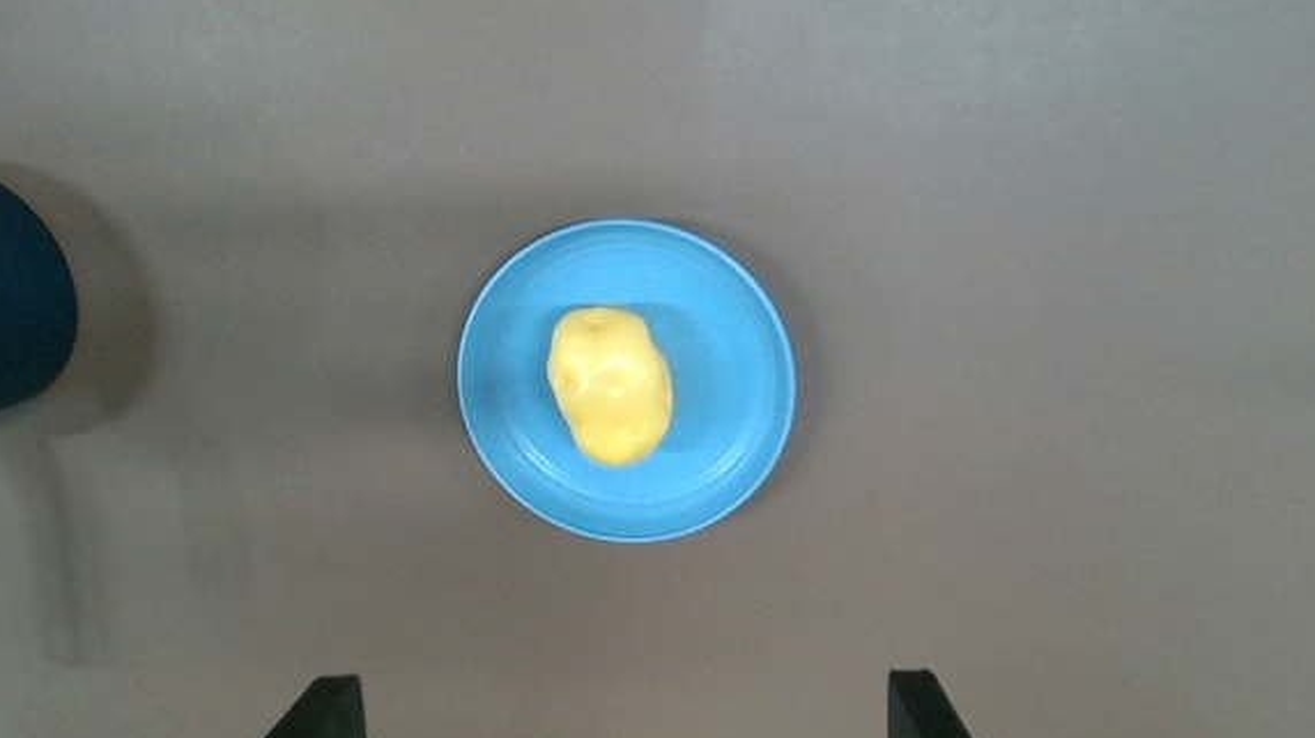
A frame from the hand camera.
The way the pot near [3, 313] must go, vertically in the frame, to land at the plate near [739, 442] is down.
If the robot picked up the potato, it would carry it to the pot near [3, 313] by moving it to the left in the frame.
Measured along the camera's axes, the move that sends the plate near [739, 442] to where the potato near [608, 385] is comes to 3 inches to the left, 1 inch up and 2 inches back.
